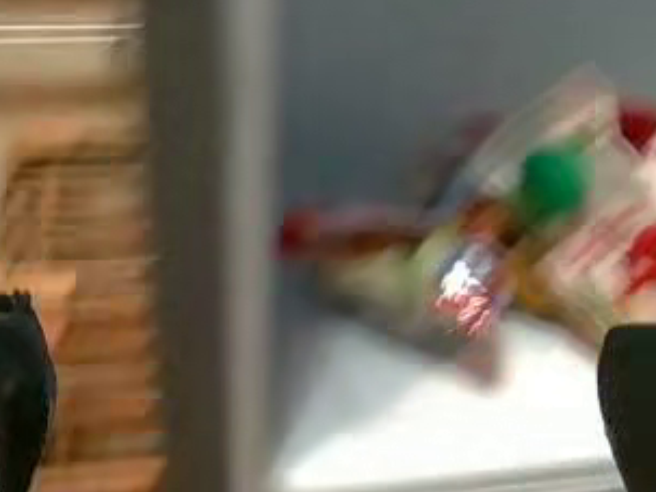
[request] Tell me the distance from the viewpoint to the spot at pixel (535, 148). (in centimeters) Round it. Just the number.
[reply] 35
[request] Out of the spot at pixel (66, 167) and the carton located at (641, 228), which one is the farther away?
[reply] spot at pixel (66, 167)
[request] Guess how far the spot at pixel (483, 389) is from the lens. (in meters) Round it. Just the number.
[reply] 0.34
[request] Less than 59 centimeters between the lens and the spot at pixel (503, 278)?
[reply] Yes
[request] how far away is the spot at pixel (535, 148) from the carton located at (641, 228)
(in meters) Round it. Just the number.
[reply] 0.05
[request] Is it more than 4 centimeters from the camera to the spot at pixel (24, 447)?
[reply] Yes
